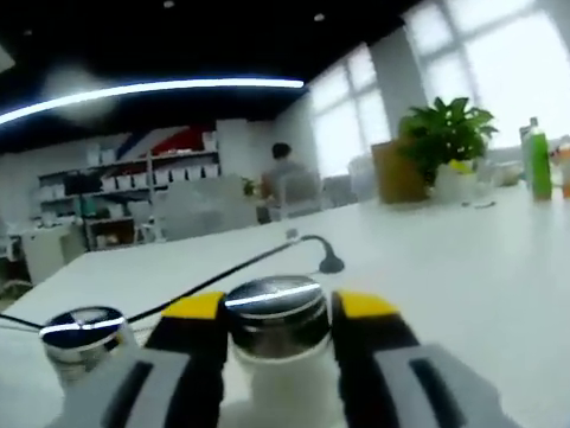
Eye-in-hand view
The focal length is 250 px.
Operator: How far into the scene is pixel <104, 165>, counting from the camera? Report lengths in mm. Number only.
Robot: 3741
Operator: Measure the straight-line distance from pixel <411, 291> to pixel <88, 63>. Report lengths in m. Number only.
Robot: 3.585
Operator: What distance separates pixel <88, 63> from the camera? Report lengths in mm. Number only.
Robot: 1893
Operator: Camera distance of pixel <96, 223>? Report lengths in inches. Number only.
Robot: 144.8
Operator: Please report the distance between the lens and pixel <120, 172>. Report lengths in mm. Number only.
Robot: 4078
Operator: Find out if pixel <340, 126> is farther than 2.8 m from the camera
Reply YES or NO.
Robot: YES
